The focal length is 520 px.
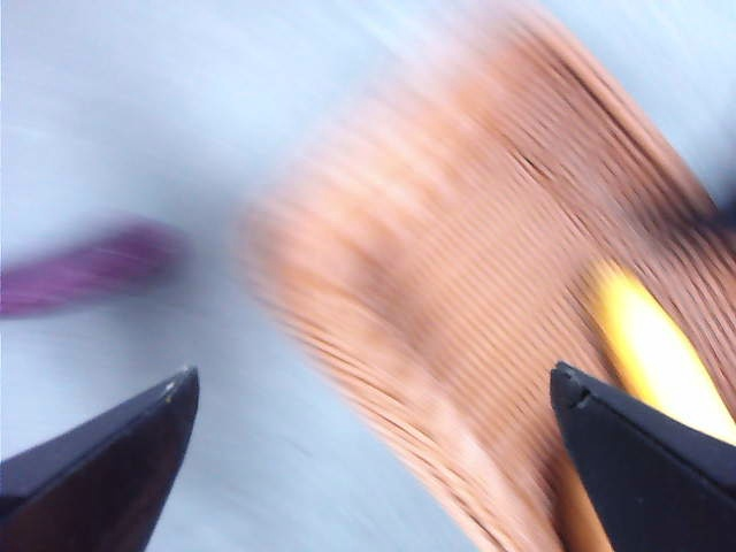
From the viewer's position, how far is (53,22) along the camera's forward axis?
0.430 metres

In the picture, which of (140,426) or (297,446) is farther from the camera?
(297,446)

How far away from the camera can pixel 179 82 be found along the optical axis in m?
0.425

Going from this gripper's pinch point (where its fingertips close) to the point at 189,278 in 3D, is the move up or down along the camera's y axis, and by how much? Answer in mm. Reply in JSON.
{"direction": "up", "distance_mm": 28}

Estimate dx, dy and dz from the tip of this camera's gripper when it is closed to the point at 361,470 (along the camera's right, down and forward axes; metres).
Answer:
(-0.011, 0.095, 0.212)

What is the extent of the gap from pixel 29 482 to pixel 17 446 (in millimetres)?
311

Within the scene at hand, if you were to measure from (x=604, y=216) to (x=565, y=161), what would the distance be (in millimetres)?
43

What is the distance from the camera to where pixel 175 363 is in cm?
34.5

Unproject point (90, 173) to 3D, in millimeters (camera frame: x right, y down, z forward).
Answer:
(-212, -77, 388)

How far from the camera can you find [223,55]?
43.9 centimetres

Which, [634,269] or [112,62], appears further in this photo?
[112,62]

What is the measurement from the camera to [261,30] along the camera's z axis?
452 millimetres

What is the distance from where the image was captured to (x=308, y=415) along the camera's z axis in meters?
0.343

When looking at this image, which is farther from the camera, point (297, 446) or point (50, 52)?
point (50, 52)

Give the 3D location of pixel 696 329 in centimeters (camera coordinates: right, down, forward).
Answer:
(19.9, 3.3, 32.7)

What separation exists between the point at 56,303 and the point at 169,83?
198mm

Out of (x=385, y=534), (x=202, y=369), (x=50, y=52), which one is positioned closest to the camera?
(x=385, y=534)

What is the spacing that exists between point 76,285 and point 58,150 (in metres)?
0.127

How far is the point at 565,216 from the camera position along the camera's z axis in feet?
1.091

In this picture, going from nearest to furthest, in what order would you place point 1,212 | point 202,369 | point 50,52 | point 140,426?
1. point 140,426
2. point 202,369
3. point 1,212
4. point 50,52

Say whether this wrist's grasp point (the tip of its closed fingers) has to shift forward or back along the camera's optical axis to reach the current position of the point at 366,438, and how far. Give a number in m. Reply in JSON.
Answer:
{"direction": "forward", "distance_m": 0.218}

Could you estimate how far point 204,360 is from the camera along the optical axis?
34.8cm

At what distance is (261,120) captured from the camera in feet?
1.382

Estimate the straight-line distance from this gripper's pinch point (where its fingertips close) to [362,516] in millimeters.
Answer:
236

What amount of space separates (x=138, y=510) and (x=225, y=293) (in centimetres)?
28.6

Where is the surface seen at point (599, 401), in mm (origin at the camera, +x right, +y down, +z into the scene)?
(42, 24, 99)

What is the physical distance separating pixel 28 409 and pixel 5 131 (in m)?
0.213
